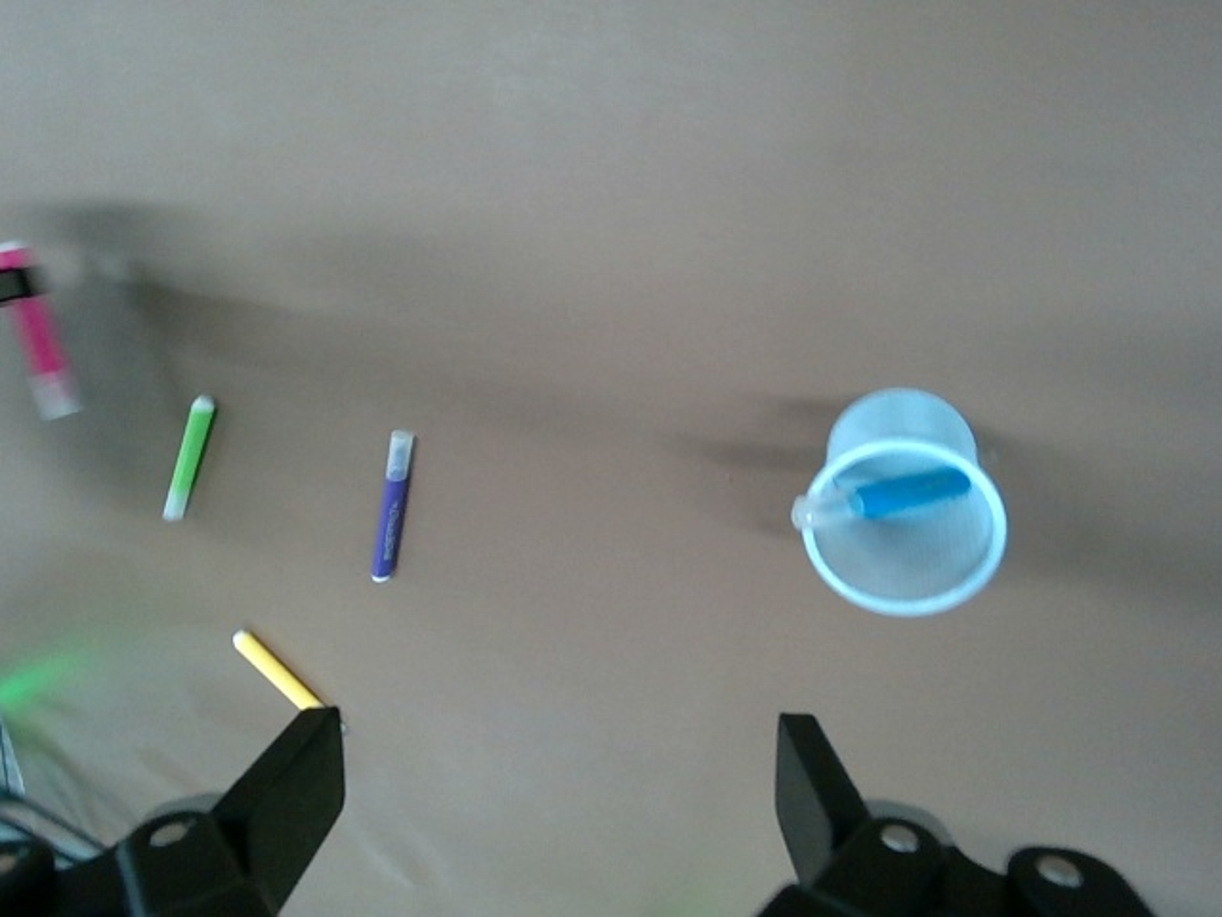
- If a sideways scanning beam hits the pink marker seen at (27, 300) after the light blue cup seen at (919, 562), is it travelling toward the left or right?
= left
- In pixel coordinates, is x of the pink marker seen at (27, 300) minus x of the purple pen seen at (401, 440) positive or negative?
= negative
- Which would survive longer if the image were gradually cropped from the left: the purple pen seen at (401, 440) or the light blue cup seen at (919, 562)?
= the light blue cup
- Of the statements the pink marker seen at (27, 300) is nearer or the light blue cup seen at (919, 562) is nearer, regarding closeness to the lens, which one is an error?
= the pink marker is nearer
